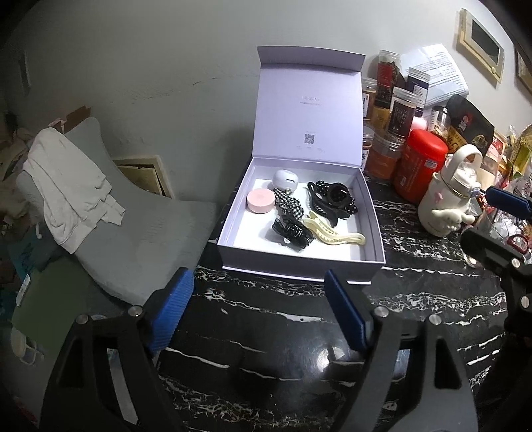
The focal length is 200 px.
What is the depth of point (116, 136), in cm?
71.9
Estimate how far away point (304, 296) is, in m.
0.259
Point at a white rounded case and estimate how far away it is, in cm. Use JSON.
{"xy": [285, 179], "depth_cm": 37.0}
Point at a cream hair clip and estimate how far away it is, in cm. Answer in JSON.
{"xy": [332, 234], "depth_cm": 30.6}
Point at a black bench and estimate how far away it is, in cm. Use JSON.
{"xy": [416, 299], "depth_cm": 22.7}
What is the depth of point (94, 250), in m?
0.538
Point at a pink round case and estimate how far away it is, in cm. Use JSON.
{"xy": [261, 201], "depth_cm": 35.9}
